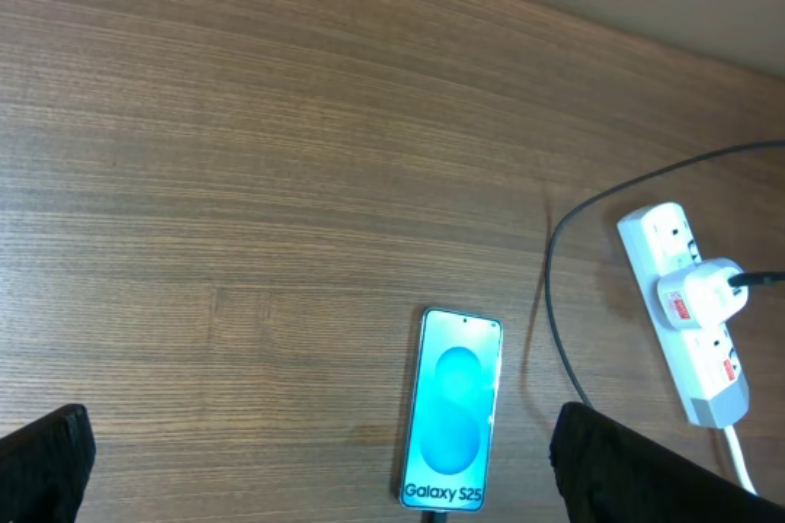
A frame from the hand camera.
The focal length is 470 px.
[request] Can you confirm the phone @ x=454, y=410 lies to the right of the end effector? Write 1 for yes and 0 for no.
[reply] 1
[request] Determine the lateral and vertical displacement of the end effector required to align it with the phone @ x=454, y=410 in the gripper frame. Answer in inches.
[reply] right by 3.9 in; down by 7.3 in
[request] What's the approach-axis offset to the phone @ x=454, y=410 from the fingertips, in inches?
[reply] about 7.9 in
